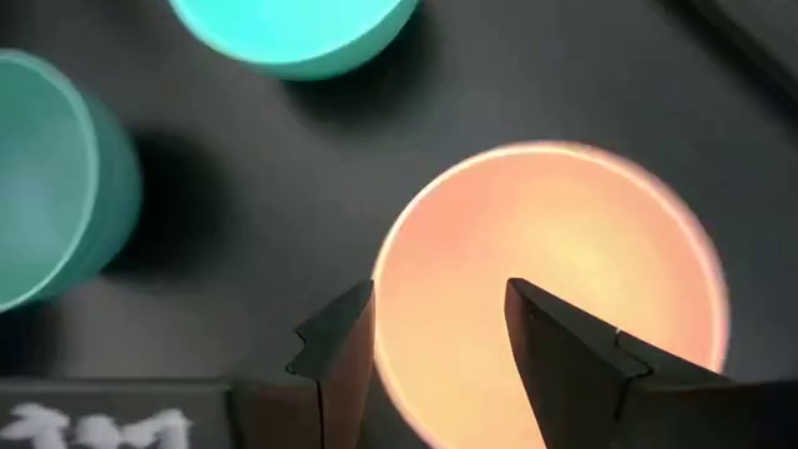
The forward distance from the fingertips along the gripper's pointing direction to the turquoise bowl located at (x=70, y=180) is 18.7 cm.
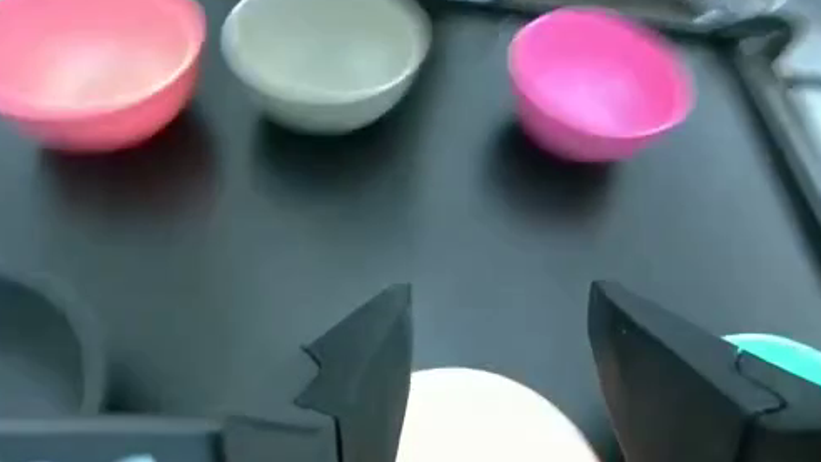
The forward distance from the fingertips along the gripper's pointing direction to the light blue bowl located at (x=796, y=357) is 18.3 cm.
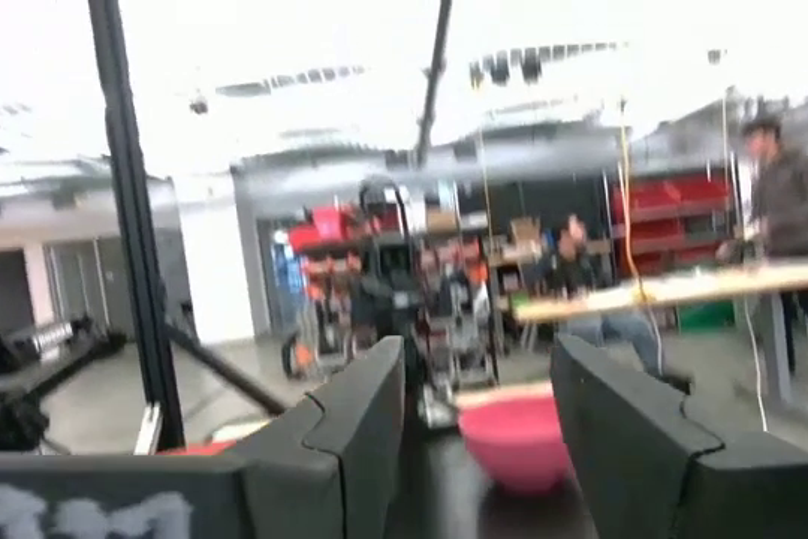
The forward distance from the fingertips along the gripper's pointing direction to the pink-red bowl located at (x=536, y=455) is 31.0 cm.
